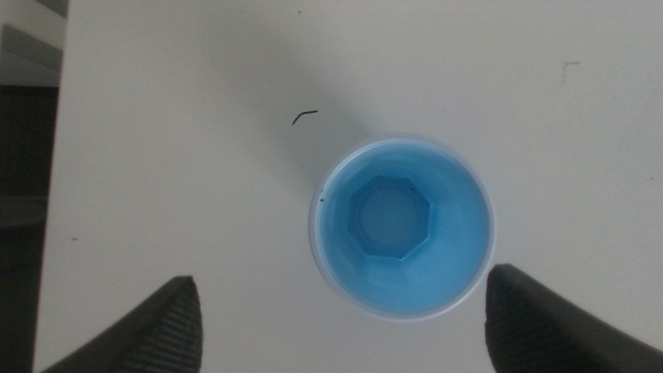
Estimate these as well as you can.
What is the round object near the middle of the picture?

A blue cup or bowl

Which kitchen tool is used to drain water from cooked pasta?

A colander

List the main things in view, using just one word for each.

Cup, table, gripper

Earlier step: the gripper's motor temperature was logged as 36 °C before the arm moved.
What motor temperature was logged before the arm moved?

The logged motor temperature was 36 °C.

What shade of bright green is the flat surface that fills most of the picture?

It isn't green; it's pale grey-white

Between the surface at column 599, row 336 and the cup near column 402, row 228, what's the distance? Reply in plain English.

About 17.0 cm.

